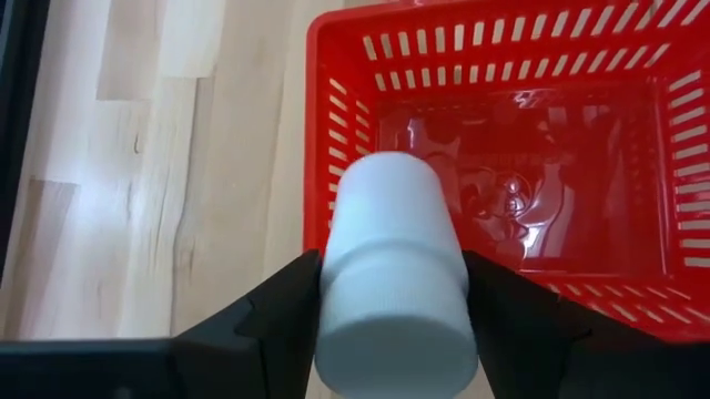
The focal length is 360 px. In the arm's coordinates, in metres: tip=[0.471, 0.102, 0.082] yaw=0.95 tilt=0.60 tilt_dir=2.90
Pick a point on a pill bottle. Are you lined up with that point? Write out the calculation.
Pill bottle: at (391, 278)
Spot straight below the gripper: (391, 265)
Error right in the picture ≈ 0.005 m
Error up in the picture ≈ -0.004 m
Picture right, in the arm's axes = (cos(yaw), sin(yaw)) = (cos(0.95), sin(0.95)) = (0.582, 0.813)
Picture up, in the arm's axes = (-sin(yaw), cos(yaw)) = (-0.813, 0.582)
Move = error right · picture right + error up · picture up = 0.005 · (0.582, 0.813) + (-0.004) · (-0.813, 0.582) = (0.006, 0.002) m
Target = tip + move = (0.471, 0.102) + (0.006, 0.002) = (0.477, 0.104) m
Distance to move = √(0.006² + 0.002²) = 0.006 m
Lined up (within 0.02 m)? 0.006 < 0.02, so yes
